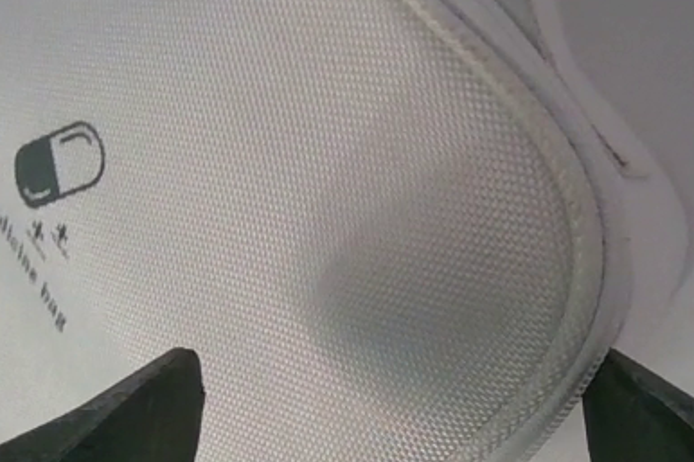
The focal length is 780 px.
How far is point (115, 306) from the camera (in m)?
0.20
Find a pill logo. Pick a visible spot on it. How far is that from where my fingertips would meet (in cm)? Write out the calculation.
Where the fingertips would meet: at (391, 365), depth ≈ 14.9 cm
Pill logo: at (58, 162), depth ≈ 20.6 cm
Ahead = object depth - fingertip depth = 20.6 - 14.9 = 5.7 cm
Right of the fingertips ≈ -9.0 cm
Down from the fingertips ≈ -4.7 cm
Straight-line distance = sqrt(ahead^2 + right^2 + down^2) = sqrt(5.7^2 + (-9.0)^2 + (-4.7)^2) = 11.6 cm
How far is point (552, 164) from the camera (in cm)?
13.7
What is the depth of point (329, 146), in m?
0.16
